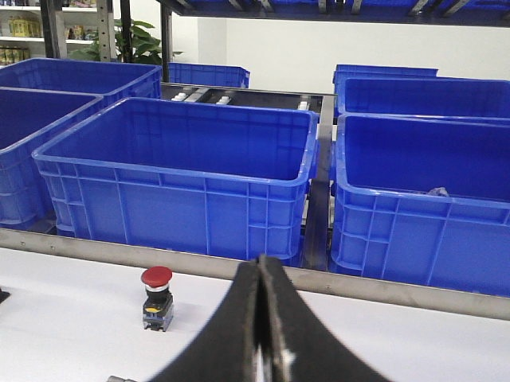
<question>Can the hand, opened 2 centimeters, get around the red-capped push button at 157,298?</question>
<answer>no</answer>
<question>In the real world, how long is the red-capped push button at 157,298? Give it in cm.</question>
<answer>8.2 centimeters</answer>
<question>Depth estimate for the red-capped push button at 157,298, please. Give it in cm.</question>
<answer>49.6 centimeters</answer>
